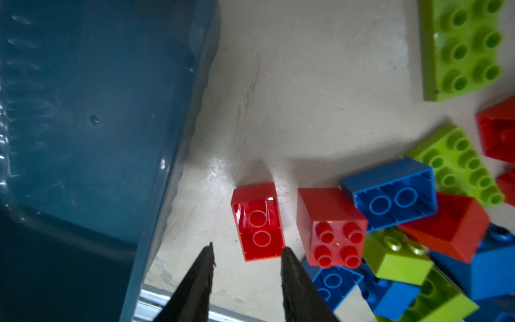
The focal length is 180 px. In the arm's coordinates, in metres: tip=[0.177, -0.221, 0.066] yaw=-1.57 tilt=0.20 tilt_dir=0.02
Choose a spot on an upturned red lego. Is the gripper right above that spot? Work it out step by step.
Upturned red lego: at (257, 221)
Where the gripper would land: (250, 225)
Gap right in the picture: about 0.006 m
Gap up in the picture: about 0.002 m
Picture right, in the arm's axes = (cos(yaw), sin(yaw)) = (cos(-1.57), sin(-1.57)) = (0.001, -1.000)
Picture up, in the arm's axes = (-sin(yaw), cos(yaw)) = (1.000, 0.001)
Move = gap right * picture right + gap up * picture up = 0.006 * (0.001, -1.000) + 0.002 * (1.000, 0.001) = (0.002, -0.006) m
Target = tip + move = (0.177, -0.221) + (0.002, -0.006) = (0.179, -0.227) m
Distance to move = sqrt(0.002^2 + (-0.006)^2) = 0.006 m
Lined up (within 0.02 m)? 0.006 < 0.02, so yes
